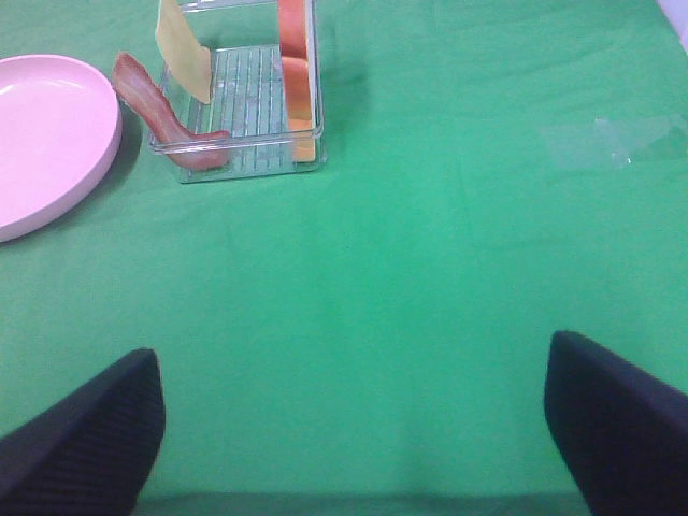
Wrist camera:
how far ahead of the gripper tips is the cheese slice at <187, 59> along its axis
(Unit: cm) Around 41.6 cm forward.
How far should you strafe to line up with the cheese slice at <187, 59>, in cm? 13.5 cm to the left.
